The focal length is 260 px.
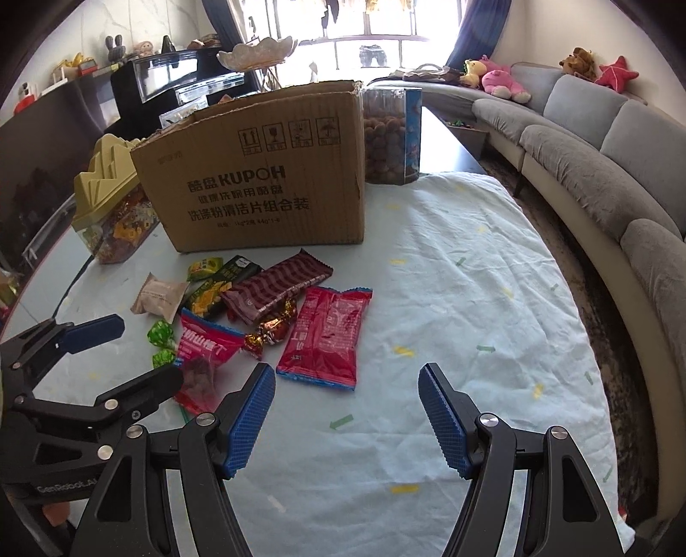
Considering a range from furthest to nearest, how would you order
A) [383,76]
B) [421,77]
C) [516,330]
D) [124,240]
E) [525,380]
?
[383,76] > [421,77] > [124,240] > [516,330] > [525,380]

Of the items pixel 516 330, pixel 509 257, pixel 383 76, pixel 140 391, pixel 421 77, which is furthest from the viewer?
pixel 383 76

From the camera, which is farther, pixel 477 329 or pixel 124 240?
pixel 124 240

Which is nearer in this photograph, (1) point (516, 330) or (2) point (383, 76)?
(1) point (516, 330)

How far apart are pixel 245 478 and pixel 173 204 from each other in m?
0.263

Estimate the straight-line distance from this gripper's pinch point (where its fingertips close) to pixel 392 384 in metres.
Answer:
0.055

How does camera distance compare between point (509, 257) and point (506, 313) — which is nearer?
point (506, 313)

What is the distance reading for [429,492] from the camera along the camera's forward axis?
0.390 feet

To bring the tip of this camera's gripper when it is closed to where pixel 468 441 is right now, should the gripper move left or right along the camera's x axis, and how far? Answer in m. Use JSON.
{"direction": "right", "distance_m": 0.036}

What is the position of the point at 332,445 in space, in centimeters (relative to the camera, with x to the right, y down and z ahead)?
(-0.9, 9.4, 14.5)

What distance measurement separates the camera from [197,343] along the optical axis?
0.158m

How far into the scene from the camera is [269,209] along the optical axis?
0.764 ft

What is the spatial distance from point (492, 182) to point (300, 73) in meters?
4.093

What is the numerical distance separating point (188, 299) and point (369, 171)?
28.1cm

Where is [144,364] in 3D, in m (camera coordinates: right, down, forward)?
(-0.189, 0.065, 0.187)

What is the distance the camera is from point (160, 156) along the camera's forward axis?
0.586 ft

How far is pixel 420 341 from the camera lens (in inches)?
7.43

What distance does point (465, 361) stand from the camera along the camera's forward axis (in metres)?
0.174

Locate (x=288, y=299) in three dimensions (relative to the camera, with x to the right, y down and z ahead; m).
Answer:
(-0.046, 0.003, 0.208)

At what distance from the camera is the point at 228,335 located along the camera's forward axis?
0.170 metres

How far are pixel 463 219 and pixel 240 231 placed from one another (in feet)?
0.837

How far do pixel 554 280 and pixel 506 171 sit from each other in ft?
4.937

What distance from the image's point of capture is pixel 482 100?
3.813 ft

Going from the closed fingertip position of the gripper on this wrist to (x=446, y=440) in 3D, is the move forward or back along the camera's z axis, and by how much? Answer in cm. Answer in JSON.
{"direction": "back", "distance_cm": 4.9}

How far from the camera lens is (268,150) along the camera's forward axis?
184mm

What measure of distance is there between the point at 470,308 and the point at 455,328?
0.089 feet

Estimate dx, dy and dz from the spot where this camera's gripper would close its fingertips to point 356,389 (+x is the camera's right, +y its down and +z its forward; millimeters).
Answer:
(5, 27, 40)
